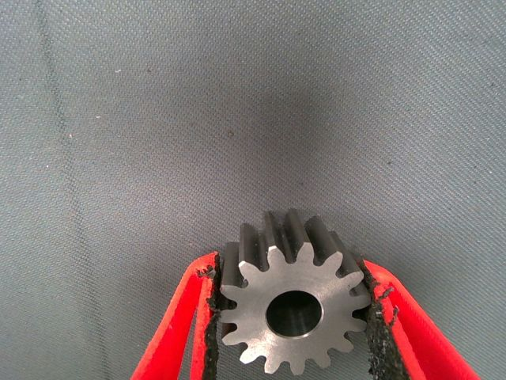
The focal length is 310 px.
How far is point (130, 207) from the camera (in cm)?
9.6
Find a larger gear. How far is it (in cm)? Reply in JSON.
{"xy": [292, 279], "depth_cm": 7.7}
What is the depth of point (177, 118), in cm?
8.9
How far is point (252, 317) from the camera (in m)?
0.08
